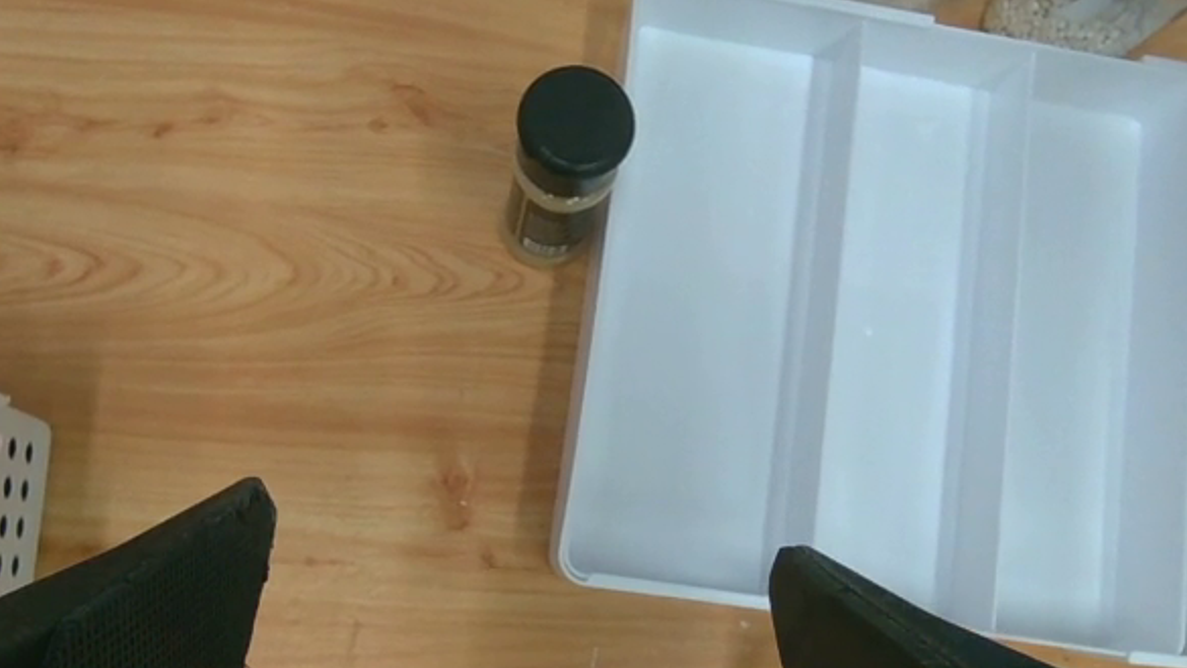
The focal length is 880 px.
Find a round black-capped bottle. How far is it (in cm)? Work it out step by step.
Position in the image: (573, 110)
Edges: (516, 159), (615, 171)
Size in pixels = √((615 - 516)² + (171 - 159)²) = 100 px
Physical size ≈ 3.5 cm
Distance = focal length · physical size / size in pixels = 880 · 3.5 / 100 = 30.8 cm
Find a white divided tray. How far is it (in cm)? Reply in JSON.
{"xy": [932, 372], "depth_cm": 40.5}
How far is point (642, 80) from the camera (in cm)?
41.1
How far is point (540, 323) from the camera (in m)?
0.396
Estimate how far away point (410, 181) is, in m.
0.399
